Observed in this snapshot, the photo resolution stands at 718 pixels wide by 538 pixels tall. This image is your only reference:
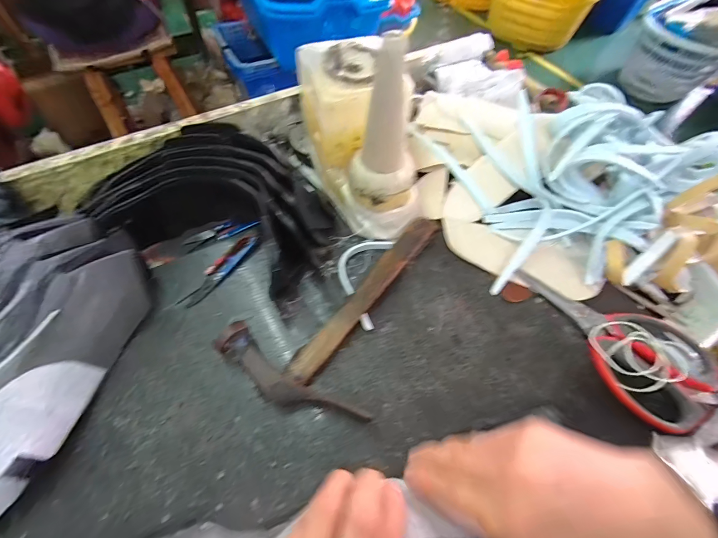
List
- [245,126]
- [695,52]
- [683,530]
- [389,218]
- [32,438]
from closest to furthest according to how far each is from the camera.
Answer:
[683,530] < [32,438] < [389,218] < [245,126] < [695,52]

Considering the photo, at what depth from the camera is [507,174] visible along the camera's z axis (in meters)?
0.379

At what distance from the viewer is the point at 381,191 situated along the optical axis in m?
0.324

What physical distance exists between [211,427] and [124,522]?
8.0 centimetres

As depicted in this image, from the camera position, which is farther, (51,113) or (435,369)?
(51,113)

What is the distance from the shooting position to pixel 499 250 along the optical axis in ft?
1.190

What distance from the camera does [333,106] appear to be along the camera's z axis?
1.054 ft

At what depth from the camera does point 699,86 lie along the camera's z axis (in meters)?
1.733

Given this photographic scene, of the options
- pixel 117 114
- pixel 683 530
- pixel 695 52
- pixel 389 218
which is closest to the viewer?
pixel 683 530

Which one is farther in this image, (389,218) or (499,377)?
(389,218)

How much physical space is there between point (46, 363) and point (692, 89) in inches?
109.03

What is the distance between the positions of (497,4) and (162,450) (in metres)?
2.384

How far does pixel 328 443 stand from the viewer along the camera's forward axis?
0.273 meters

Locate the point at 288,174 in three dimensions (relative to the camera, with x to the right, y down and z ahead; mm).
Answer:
(-71, -95, 329)

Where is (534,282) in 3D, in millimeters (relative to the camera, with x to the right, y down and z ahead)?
(188, 14, 348)

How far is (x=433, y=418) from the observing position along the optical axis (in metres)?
0.283

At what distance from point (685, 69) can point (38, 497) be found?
8.501ft

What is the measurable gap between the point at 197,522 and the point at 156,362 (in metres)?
0.135

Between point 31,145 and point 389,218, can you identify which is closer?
point 389,218

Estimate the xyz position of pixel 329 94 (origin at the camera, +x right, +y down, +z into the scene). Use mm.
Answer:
(-29, -173, 321)

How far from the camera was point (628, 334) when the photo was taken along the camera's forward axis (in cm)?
31.5

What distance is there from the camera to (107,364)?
0.290m

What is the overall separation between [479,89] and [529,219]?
0.224 m
